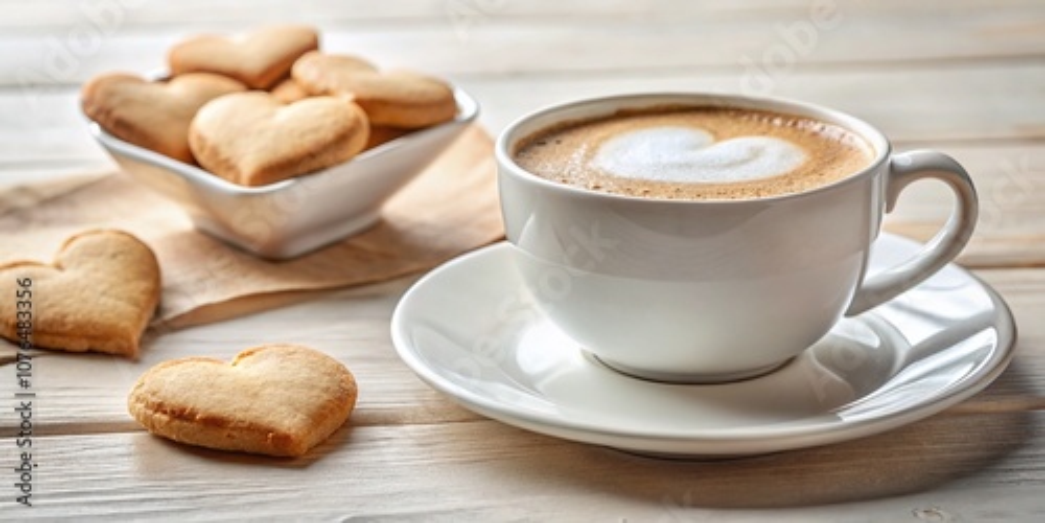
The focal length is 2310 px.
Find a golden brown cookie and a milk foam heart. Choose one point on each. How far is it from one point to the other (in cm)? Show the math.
Golden brown cookie: at (247, 400), depth ≈ 56.8 cm
Milk foam heart: at (694, 155), depth ≈ 60.2 cm
Difference in the image plane ≈ 12.8 cm
Depth difference = 60.2 - 56.8 = 3.4 cm
Distance = sqrt(difference in the image plane^2 + depth difference^2) = sqrt(12.8^2 + 3.4^2) = 13.2 cm
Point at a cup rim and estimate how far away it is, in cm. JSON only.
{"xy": [678, 99], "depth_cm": 64.5}
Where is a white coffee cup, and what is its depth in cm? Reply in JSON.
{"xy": [713, 252], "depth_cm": 56.1}
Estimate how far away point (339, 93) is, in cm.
71.0
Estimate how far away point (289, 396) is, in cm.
57.2
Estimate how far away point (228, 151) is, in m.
0.688
